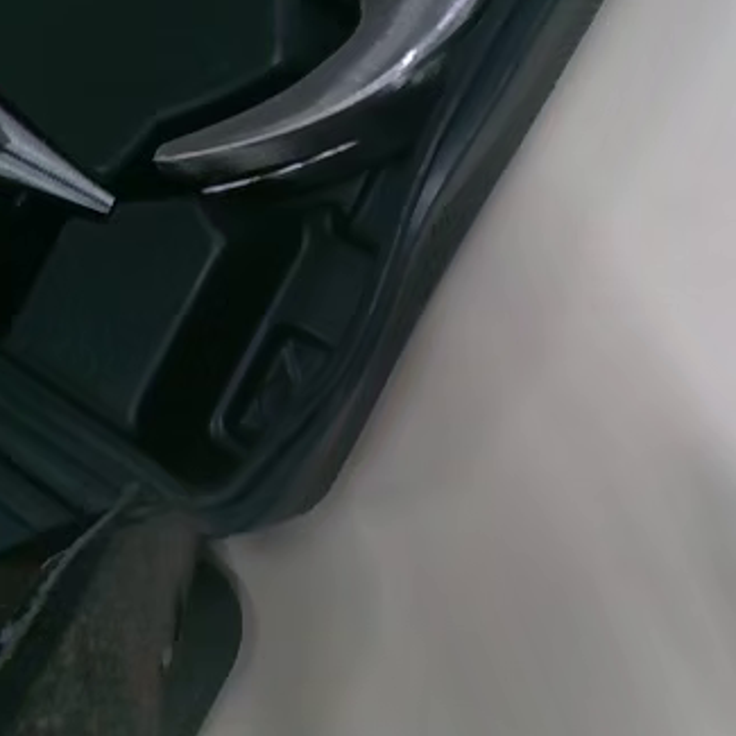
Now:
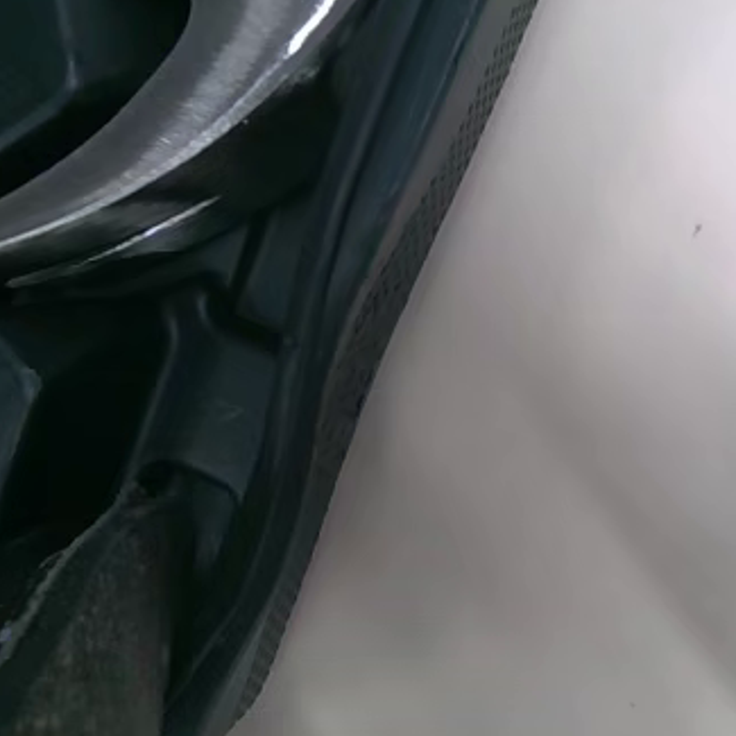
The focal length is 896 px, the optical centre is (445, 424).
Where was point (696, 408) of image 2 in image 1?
[658, 325]
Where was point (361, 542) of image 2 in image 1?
[414, 399]
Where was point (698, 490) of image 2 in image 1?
[654, 382]
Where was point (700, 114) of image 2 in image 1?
[683, 129]
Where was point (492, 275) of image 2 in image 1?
[529, 222]
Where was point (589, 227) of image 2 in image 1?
[599, 197]
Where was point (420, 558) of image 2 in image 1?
[454, 414]
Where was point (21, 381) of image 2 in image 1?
[218, 233]
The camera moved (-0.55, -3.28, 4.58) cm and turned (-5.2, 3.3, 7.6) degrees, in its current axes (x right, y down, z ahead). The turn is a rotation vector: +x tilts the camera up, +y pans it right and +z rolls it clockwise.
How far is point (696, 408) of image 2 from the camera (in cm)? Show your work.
In image 1: (658, 325)
Lens distortion: small
With the camera's turn undone = (658, 325) rotated by (5.2, -3.3, -7.6) degrees = (587, 219)
Parallax in y = 219 - 408 = -189 px
Pixels from centre = 219 - 424 = -205 px
Depth = (focal length * move down - pixels from centre * move ahead) / parallax = (896 * (-3.28) - (-205) * 4.58) / (-189) = (-2938.88 - (-938.9)) / (-189) = -1999.98 / (-189) = 10.6 cm
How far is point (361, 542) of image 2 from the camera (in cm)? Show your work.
In image 1: (414, 399)
Lens distortion: small
With the camera's turn undone = (414, 399) rotated by (5.2, -3.3, -7.6) degrees = (353, 325)
Parallax in y = 325 - 542 = -217 px
Pixels from centre = 325 - 424 = -99 px
Depth = (focal length * move down - pixels from centre * move ahead) / parallax = (896 * (-3.28) - (-99) * 4.58) / (-217) = (-2938.88 - (-453.42)) / (-217) = -2485.46 / (-217) = 11.5 cm
